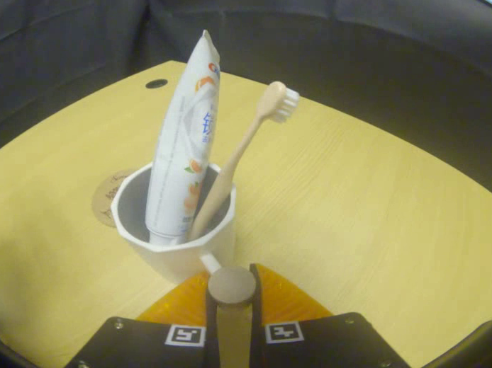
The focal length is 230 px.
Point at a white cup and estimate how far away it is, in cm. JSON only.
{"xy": [175, 260], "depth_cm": 12.1}
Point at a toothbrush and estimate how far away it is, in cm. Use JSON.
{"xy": [278, 99], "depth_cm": 10.7}
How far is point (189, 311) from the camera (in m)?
0.078
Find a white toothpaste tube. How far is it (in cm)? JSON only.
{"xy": [191, 118], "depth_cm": 11.3}
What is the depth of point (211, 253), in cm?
12.7
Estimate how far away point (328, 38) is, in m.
0.363
